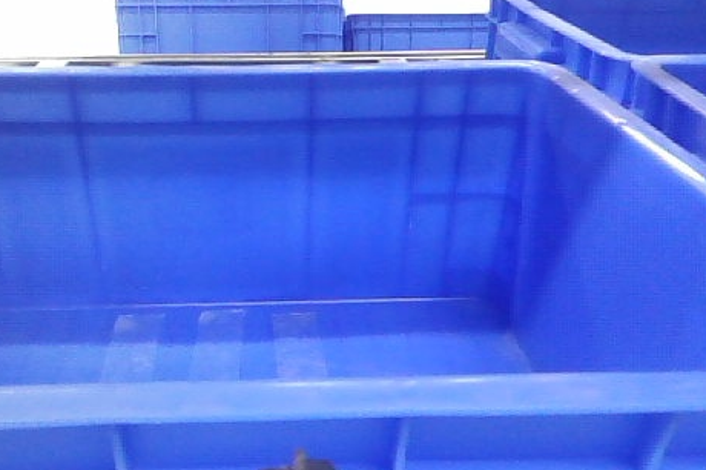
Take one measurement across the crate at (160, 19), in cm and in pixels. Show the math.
True size: about 32.2 cm
Edge pixels: (118, 20), (343, 20)
Apparent size = 343 - 118 = 225 px
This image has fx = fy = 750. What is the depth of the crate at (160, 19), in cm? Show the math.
Distance = focal length * true size / apparent size = 750 * 32.2 / 225 = 107.3 cm
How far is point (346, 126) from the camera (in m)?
0.434
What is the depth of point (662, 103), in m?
0.387
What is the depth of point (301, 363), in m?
0.439
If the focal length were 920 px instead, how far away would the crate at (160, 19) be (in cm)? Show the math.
Distance = focal length * true size / apparent size = 920 * 32.2 / 225 = 131.7 cm
